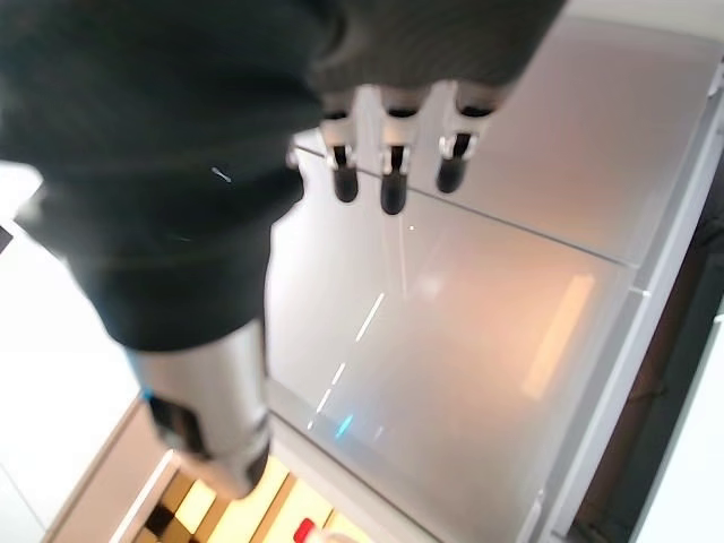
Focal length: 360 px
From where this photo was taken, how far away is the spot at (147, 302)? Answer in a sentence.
I'd estimate 6.1 centimeters.
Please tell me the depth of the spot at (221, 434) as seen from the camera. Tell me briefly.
Close to 7.8 centimeters.
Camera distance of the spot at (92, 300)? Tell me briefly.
Approximately 6.1 centimeters.
